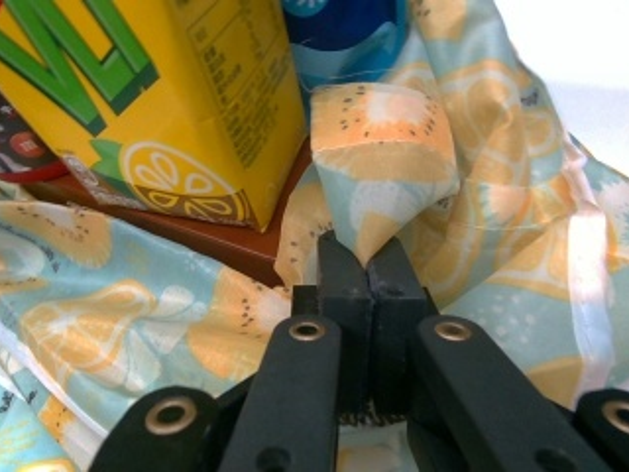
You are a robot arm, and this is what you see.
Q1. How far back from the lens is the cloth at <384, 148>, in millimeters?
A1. 82 millimeters

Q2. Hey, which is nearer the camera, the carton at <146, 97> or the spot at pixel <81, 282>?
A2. The carton at <146, 97>

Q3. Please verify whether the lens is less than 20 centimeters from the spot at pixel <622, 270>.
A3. Yep

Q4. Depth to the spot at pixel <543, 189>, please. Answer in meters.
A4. 0.124 meters

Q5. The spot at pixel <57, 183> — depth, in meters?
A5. 0.145 meters

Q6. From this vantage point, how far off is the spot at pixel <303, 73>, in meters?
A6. 0.137 meters

